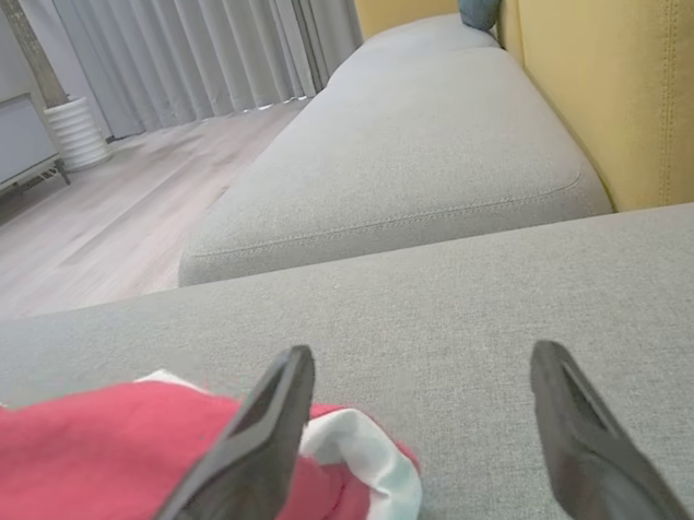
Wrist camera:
Range to the grey seat @ (393,154)?
[A] 367.4 cm
[B] 217.4 cm
[C] 128.6 cm
[D] 76.1 cm
Answer: D
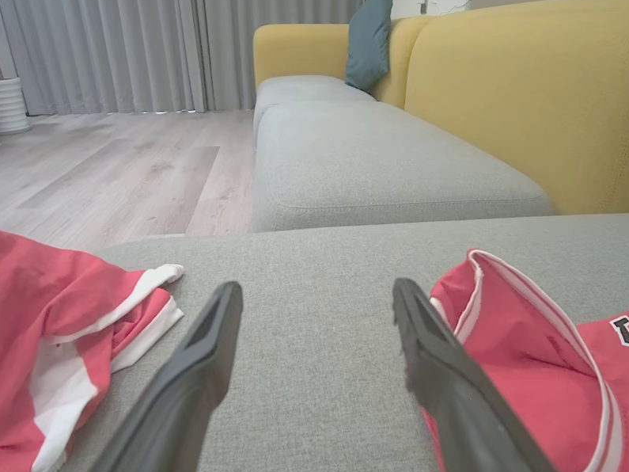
Range to the yellow backrest @ (600,91)?
[A] 25.5 cm
[B] 41.6 cm
[C] 67.6 cm
Answer: C
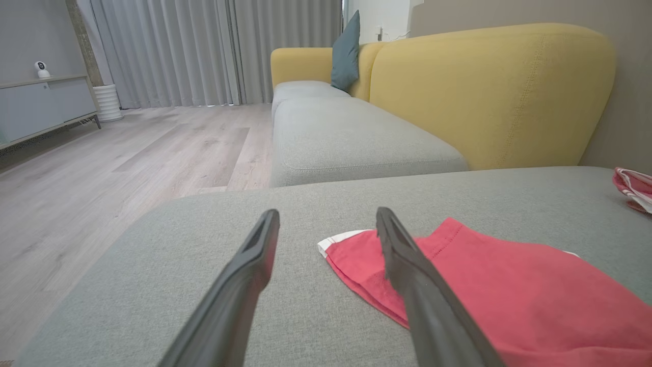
Range to the yellow backrest @ (489,92)?
[A] 68.2 cm
[B] 41.2 cm
[C] 112.8 cm
Answer: A
